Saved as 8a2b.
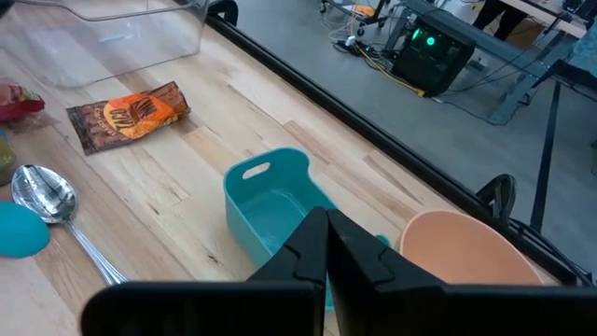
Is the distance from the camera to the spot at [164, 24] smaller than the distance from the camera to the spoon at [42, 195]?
No.
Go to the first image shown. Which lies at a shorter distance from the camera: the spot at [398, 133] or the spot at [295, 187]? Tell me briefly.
The spot at [295, 187], it seems.
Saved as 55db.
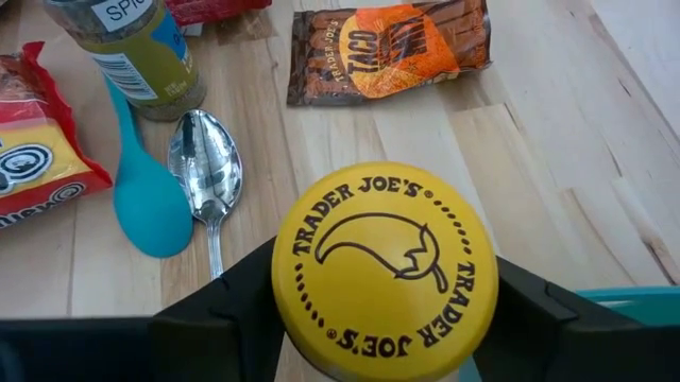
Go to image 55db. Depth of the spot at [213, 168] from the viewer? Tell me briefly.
Looks like 18.0 centimeters.
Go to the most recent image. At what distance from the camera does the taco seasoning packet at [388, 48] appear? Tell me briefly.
Its depth is about 22.0 centimeters.
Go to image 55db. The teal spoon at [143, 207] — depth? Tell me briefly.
About 17.8 centimeters from the camera.
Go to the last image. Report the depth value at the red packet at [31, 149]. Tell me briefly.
About 16.6 centimeters.
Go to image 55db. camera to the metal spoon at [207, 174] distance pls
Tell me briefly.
It's about 17.9 centimeters away.
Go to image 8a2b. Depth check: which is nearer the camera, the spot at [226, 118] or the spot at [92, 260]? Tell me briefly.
The spot at [92, 260] is closer to the camera.
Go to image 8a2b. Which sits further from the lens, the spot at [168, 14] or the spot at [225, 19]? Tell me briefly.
Looks like the spot at [225, 19].
